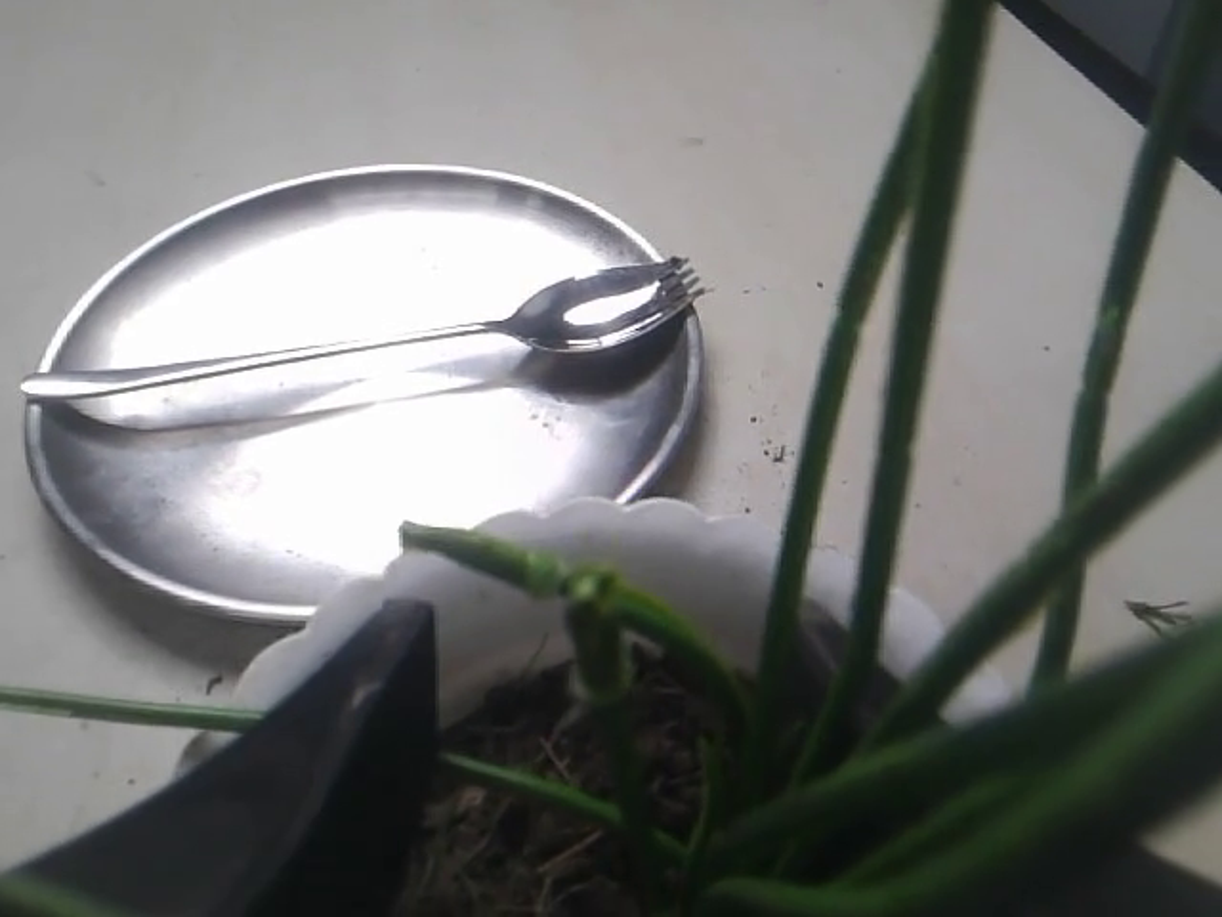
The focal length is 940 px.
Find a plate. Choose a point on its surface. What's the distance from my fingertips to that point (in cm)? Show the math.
Where the fingertips would meet: pixel (604, 669), depth ≈ 12.0 cm
Plate: pixel (170, 516), depth ≈ 27.3 cm
Ahead = object depth - fingertip depth = 27.3 - 12.0 = 15.3 cm
Right of the fingertips ≈ -12.5 cm
Down from the fingertips ≈ -0.4 cm
Distance = sqrt(ahead^2 + right^2 + down^2) = sqrt(15.3^2 + (-12.5)^2 + (-0.4)^2) = 19.8 cm
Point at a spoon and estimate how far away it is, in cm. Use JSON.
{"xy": [384, 344], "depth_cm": 32.7}
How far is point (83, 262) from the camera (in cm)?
37.7
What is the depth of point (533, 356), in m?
0.334
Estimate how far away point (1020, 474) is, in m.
0.299
